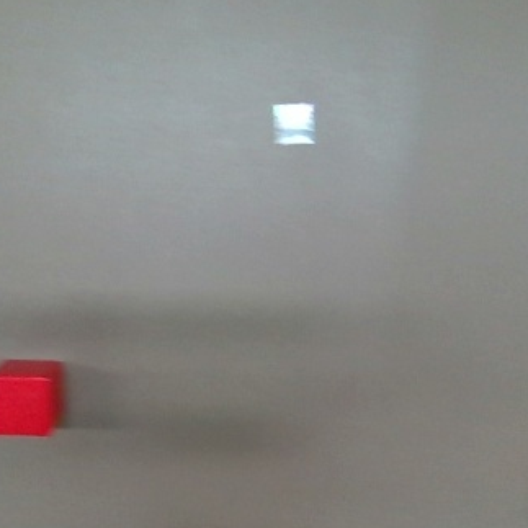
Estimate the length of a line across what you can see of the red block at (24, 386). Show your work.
True size ≈ 6.2 cm
Endpoints: (24, 360), (24, 435)
Size in the image = 435 − 360 = 75 px
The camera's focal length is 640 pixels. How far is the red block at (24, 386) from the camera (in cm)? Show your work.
Depth = focal length × true size ÷ size in the image = 640 × 6.2 ÷ 75 = 52.9 cm
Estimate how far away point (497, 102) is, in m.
0.49
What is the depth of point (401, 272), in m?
0.52
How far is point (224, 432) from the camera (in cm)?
54.9
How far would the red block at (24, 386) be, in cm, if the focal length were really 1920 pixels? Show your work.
Depth = focal length × true size ÷ size in the image = 1920 × 6.2 ÷ 75 = 158.7 cm
